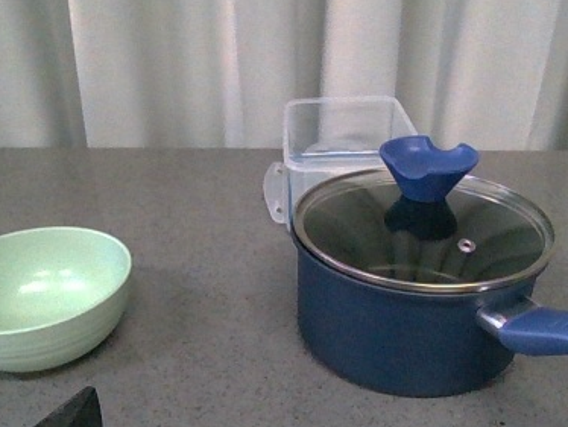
How far is the surface at (465,104) from where the picture was taken?
I'd say 75.4 cm.
For this image, is the camera closer to the surface at (119,173) or not, when compared with the surface at (216,260)? Reply YES or NO.
NO
Please estimate how far the surface at (508,78) lies from the surface at (216,260).
Best guess: 43.5 cm.
From this vantage point, how far off is the surface at (508,78)?
Roughly 73.3 cm from the viewpoint.
Give me the range from the camera to the surface at (134,15).
72.0 cm, roughly.
how far past the surface at (284,251) is the surface at (230,79), depth-wise
Depth difference is 21.0 cm.
Determine the distance from the surface at (134,15) to the surface at (230,79).
It comes to 12.9 cm.
